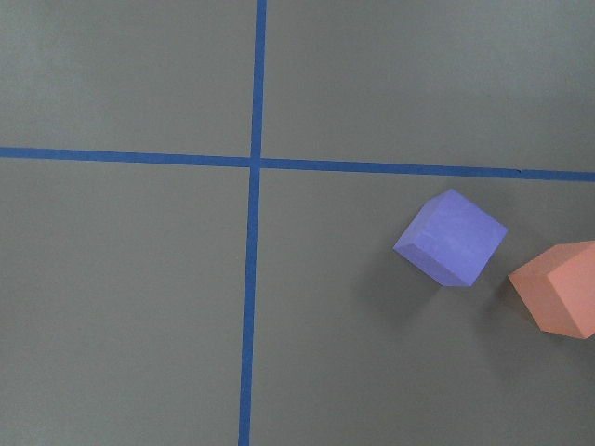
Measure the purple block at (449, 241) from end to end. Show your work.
True size ≈ 7.6 cm
Edges: (426, 273), (476, 206)
Size in pixels = √((476 − 426)² + (273 − 206)²) = 84 px
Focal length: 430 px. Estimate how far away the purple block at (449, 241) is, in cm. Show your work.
Depth = focal length × true size / size in pixels = 430 × 7.6 / 84 = 38.9 cm
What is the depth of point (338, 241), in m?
0.414
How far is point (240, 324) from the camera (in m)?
0.399
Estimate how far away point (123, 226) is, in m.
0.403
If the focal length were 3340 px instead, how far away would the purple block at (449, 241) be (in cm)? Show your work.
Depth = focal length × true size / size in pixels = 3340 × 7.6 / 84 = 302.2 cm
